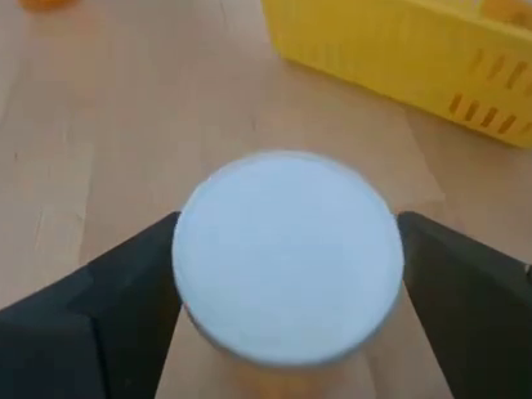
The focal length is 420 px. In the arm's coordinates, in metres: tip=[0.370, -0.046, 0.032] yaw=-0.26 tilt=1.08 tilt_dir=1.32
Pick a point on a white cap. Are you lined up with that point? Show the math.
White cap: pixel (287, 250)
Where the gripper would land if it went straight down: (298, 236)
Offset right in the image ≈ -0.004 m
Offset up in the image ≈ -0.018 m
Image right, in the arm's axes = (cos(yaw), sin(yaw)) = (cos(-0.26), sin(-0.26)) = (0.966, -0.257)
Image up, in the arm's axes = (-sin(yaw), cos(yaw)) = (0.257, 0.966)
Move = offset right × image right + offset up × image up = -0.004 × (0.966, -0.257) + (-0.018) × (0.257, 0.966) = (-0.008, -0.016) m
Goal = tip + move = (0.370, -0.046) + (-0.008, -0.016) = (0.362, -0.062) m
Distance to move = √((-0.008)² + (-0.016)²) = 0.018 m
Lined up (within 0.02 m)? 0.018 < 0.02, so yes
